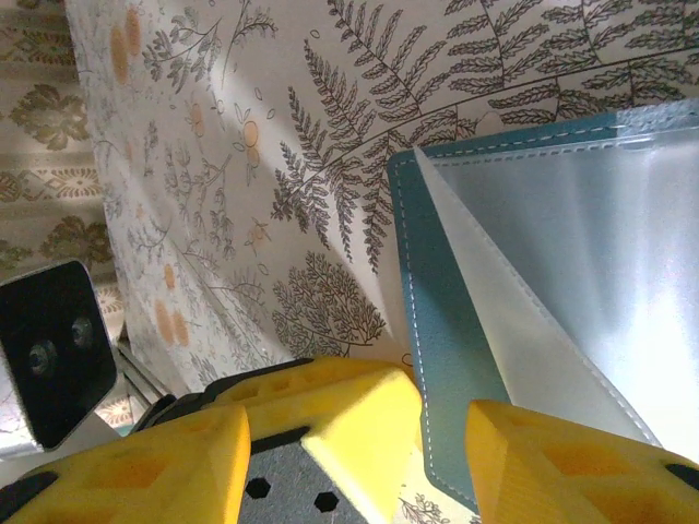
For this image, is the camera closer to the point at <92, 290> or not, when compared with the point at <15, 301>? Answer yes or no.
No
Please tell me the depth of the point at <536, 286> as seen from the camera. In inches, please. Reply in plain English.
Approximately 3.5 inches.
At what distance from the camera does the point at <609, 409> appear (inches)? Reply in plain English.
Depth: 3.4 inches.
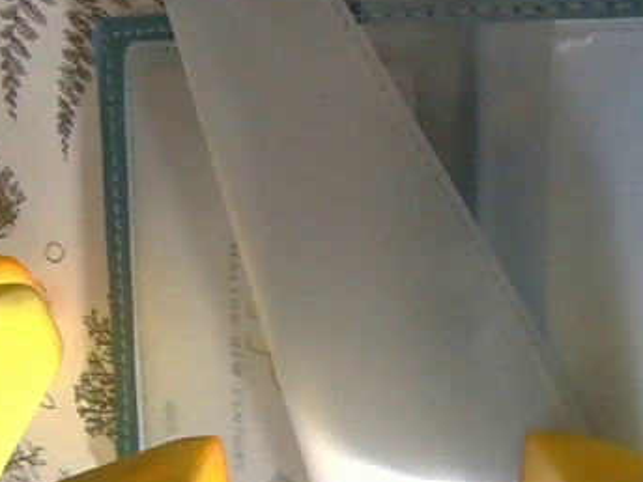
Please tell me the depth of the point at <342, 137> as seen from the camera. In inches, please. Reply in plain English.
Approximately 3.8 inches.
At what distance from the camera does the point at <542, 275> appear (inches)? Reply in plain English.
Depth: 3.6 inches.
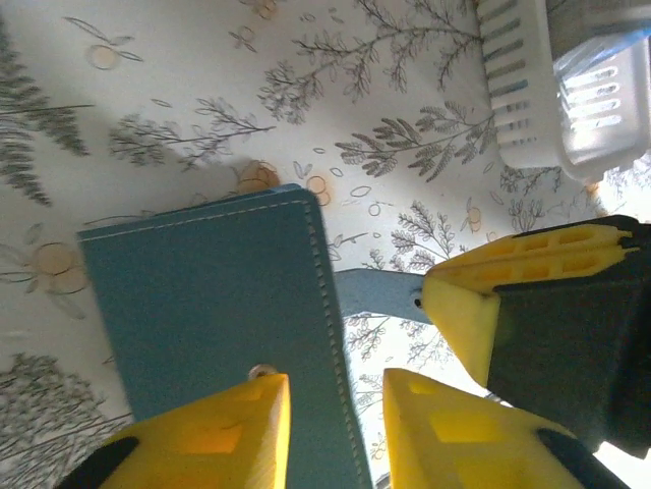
Please tell me the depth of the point at <527, 197> as seen from the camera. In inches, please. Reply in plain English.
Approximately 9.6 inches.
At what distance from the camera does the point at <240, 100> appear (inches)? Reply in plain English.
Depth: 6.0 inches.
